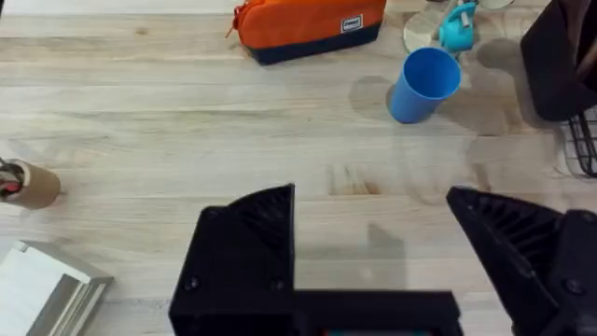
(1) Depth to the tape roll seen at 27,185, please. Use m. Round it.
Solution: 0.46 meters, roughly.
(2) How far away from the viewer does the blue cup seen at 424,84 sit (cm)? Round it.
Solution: About 50 centimeters from the camera.
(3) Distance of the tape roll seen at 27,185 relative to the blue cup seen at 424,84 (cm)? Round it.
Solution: About 57 centimeters, straight-line.
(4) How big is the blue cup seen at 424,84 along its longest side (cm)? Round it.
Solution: Best guess, 12 centimeters.
